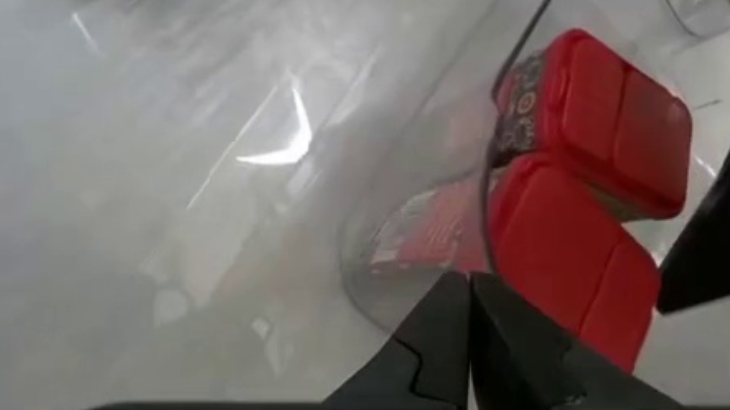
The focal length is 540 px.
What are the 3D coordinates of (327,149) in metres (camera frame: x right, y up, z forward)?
(-0.014, 0.022, 0.214)

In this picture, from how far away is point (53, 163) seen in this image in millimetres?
176

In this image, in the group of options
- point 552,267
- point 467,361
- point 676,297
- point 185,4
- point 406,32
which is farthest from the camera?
point 406,32

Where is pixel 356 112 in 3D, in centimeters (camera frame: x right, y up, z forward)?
(-0.3, 3.8, 22.2)

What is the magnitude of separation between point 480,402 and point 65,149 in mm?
152

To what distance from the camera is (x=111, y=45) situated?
0.616 ft

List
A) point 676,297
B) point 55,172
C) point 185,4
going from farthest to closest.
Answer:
point 185,4
point 55,172
point 676,297

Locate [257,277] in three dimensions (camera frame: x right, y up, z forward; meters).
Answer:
(-0.037, -0.026, 0.195)

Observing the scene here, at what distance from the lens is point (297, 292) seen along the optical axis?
20.0 cm

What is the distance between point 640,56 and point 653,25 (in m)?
0.030

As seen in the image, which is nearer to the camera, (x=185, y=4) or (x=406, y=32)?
(x=185, y=4)

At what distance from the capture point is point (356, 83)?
0.225m

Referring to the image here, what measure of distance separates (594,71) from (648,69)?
0.631 ft

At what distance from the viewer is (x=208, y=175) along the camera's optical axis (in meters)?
0.194

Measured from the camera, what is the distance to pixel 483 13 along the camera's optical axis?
261mm

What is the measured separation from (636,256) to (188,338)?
5.66 inches

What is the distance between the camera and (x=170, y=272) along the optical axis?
0.184 meters

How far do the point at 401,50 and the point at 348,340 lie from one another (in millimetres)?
126

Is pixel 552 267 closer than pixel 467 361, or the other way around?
pixel 467 361

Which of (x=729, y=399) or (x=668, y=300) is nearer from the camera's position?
(x=668, y=300)

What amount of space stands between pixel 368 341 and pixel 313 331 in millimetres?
22

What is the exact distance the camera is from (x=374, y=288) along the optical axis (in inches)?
8.36

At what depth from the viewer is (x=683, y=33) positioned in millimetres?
334
